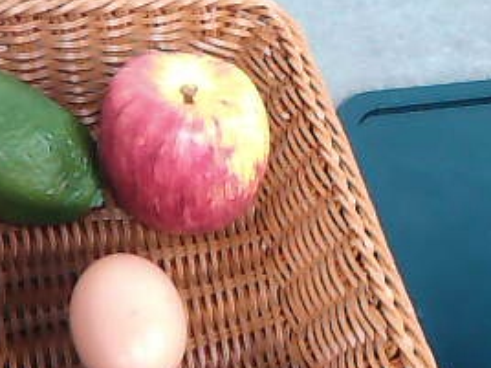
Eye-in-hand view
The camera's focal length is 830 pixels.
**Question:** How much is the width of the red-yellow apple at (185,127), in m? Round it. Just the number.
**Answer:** 0.07

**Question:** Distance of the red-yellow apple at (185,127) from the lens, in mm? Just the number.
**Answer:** 325

